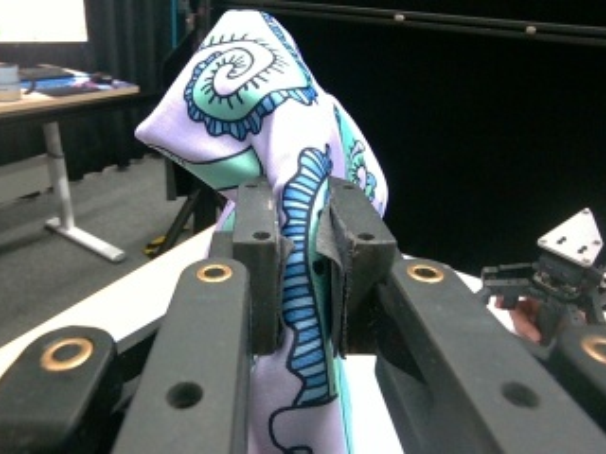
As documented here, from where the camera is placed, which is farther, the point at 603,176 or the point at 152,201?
the point at 152,201

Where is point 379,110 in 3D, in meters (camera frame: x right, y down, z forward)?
(0.229, -0.353, 1.269)

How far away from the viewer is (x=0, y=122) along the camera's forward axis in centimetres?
100.6

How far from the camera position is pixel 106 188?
7.774ft

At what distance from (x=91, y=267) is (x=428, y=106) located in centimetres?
145.1

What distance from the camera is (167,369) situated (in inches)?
2.10

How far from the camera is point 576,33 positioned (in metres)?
1.043

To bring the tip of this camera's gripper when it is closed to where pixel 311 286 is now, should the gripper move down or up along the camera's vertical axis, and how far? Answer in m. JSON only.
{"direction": "down", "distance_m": 0.018}

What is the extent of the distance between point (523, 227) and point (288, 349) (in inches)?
50.10

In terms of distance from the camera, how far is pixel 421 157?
1253mm

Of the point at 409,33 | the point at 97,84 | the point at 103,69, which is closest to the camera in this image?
the point at 409,33

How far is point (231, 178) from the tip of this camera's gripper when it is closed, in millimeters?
25

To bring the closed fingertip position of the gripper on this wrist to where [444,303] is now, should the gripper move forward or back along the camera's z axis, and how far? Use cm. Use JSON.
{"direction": "back", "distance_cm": 3.7}

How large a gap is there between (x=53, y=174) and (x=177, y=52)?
76.0 centimetres

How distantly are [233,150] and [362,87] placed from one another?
1.243m

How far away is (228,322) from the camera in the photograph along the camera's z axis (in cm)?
6.3

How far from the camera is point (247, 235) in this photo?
3.27 inches

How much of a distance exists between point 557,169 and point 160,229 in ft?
5.444

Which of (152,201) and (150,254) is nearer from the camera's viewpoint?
(150,254)

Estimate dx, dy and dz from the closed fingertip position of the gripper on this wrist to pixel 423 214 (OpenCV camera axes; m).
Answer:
(0.369, -0.033, 1.185)

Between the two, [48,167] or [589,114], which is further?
[48,167]

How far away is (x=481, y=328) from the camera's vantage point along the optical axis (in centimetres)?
6.5

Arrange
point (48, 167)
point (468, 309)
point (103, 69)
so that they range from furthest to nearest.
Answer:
point (103, 69) > point (48, 167) > point (468, 309)

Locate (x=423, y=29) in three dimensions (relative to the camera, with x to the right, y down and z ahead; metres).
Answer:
(0.333, -0.554, 1.177)

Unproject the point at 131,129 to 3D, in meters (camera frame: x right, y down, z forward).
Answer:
(-1.119, -0.636, 2.592)

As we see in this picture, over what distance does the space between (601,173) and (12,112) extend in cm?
153.7

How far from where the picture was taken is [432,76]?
1193mm
